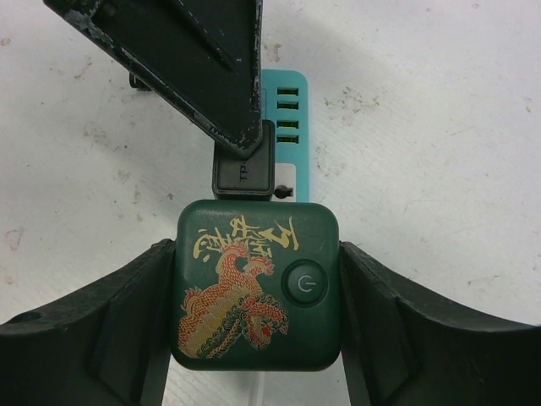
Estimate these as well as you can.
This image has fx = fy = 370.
### Is the gap between the camera and the spot at pixel (186, 45) smaller than 20cm?
A: Yes
B: No
A

### Is the gap between the camera and the spot at pixel (178, 128) smaller than 40cm?
A: Yes
B: No
A

### Is the gap between the camera and the spot at pixel (202, 309) smaller than 20cm?
A: Yes
B: No
A

### Is the gap between the camera and the spot at pixel (261, 331) smaller than 30cm?
A: Yes
B: No
A

